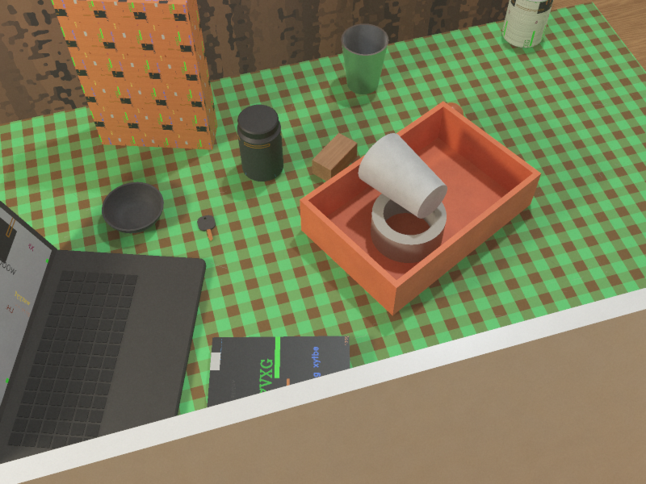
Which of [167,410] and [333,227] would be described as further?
[333,227]

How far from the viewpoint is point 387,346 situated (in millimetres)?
1084

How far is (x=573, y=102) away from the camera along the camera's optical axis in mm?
1350

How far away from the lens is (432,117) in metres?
1.239

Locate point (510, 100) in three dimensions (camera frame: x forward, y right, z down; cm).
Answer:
(135.3, 32.4, -24.4)

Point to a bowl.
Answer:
[132, 207]

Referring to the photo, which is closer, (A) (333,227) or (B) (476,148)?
(A) (333,227)

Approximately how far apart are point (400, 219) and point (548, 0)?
0.484 metres

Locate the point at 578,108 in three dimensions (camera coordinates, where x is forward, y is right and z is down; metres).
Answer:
(1.341, 0.437, -0.229)

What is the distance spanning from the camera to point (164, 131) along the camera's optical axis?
1263 mm

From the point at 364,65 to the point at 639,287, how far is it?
553 millimetres

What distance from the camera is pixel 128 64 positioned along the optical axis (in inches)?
45.16

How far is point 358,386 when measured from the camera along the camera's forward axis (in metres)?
0.668

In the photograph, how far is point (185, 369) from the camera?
105.7 cm

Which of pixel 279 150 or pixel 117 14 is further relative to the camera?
pixel 279 150

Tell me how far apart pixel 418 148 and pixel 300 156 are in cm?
19.3

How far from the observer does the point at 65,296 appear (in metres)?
1.119

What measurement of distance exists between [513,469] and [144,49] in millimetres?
772
